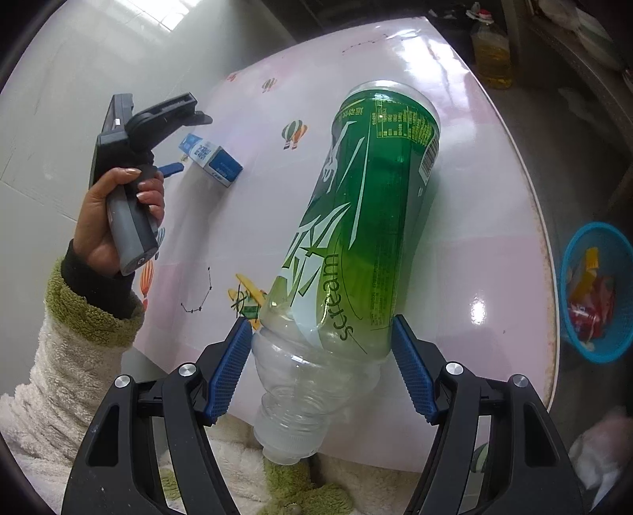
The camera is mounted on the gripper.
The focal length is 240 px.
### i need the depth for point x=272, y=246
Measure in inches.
10.9 in

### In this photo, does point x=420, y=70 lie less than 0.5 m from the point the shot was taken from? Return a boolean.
true

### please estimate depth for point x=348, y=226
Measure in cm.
11.3 cm

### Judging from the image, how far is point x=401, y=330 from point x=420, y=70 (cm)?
33.1 cm

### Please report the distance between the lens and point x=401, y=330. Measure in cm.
10.5 cm

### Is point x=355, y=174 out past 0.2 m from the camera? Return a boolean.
false

